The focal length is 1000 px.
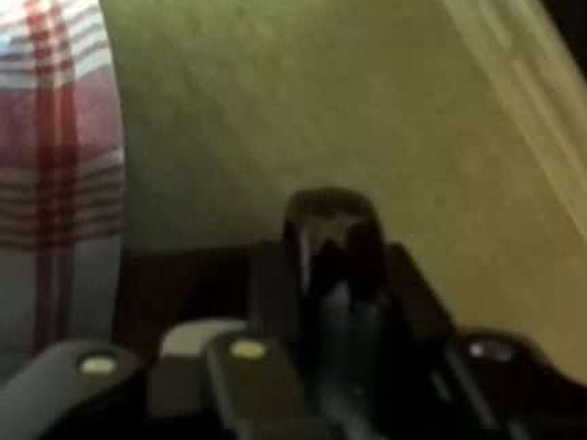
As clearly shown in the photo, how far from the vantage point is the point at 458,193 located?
0.750ft

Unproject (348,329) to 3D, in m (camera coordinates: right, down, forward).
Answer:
(0.008, 0.018, 0.166)

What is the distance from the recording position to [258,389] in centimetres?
11.9

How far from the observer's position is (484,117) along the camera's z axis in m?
0.220

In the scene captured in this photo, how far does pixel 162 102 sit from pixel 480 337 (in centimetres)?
10.5

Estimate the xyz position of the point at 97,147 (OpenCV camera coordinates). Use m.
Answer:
(-0.042, -0.016, 0.211)

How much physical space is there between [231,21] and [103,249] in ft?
0.194

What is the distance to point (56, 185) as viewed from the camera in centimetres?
20.9

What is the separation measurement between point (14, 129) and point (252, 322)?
0.088 meters

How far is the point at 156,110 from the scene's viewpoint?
218 mm

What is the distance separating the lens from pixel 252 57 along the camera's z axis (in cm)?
21.2

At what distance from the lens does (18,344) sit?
0.222 m

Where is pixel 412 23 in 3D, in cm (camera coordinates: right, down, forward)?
(2.4, -4.0, 20.9)

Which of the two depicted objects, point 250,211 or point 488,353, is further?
point 250,211

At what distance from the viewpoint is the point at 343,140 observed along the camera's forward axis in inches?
8.75

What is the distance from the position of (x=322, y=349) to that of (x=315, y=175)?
6.8 cm

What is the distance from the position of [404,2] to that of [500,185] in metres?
0.048

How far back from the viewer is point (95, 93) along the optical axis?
0.678 ft

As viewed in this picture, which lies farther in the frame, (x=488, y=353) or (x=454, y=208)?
(x=454, y=208)

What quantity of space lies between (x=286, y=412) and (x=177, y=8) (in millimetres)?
117
